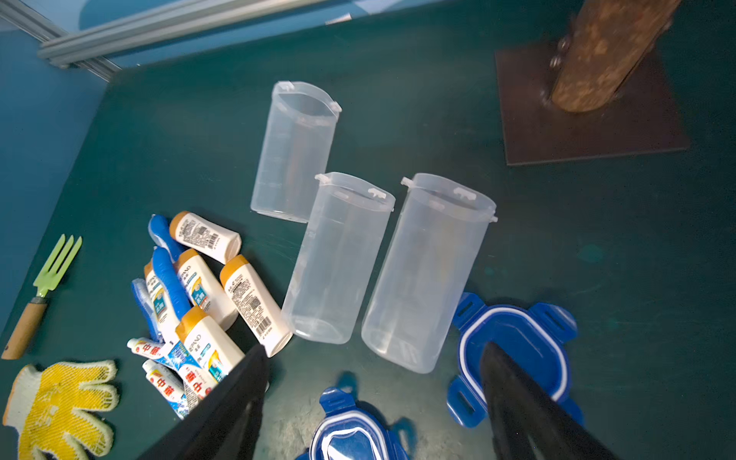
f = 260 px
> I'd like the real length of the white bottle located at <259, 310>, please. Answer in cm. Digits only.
12.2
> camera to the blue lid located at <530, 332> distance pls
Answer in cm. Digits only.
22.8
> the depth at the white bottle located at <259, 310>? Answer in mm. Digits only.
294
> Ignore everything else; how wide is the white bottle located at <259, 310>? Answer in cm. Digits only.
4.0
